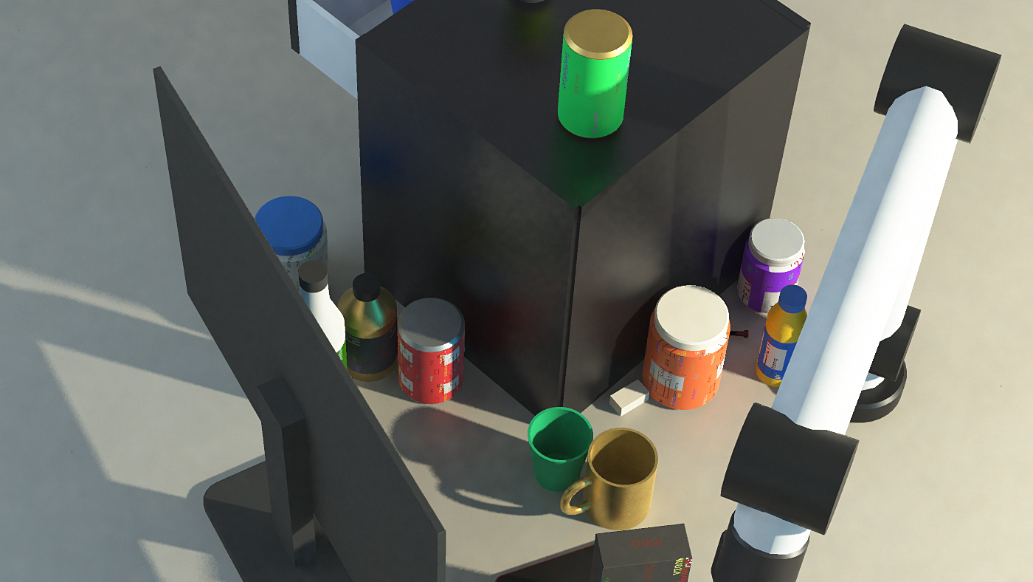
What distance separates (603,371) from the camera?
229.9 centimetres

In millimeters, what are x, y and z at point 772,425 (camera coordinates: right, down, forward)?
(214, 112, 1724)

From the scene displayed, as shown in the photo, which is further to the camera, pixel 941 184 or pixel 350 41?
pixel 350 41

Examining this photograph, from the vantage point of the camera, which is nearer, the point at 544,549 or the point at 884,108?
the point at 884,108

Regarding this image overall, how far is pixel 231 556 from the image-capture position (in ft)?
7.172

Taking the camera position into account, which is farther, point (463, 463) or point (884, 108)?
point (463, 463)

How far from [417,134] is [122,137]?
56.3cm

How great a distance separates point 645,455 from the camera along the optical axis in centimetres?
221.9

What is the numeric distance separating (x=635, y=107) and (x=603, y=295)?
0.212m

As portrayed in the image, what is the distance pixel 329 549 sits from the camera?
2.193 m

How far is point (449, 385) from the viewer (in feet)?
7.546

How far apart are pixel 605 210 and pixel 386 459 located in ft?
1.363

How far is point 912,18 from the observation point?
8.911 ft

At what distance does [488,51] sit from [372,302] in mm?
320

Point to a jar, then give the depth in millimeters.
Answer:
[769,262], 2338 millimeters

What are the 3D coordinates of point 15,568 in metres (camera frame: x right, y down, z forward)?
(-0.531, 0.294, 2.178)

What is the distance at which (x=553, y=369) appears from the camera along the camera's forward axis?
221.8cm

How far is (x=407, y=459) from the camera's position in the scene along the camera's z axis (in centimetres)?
227.7
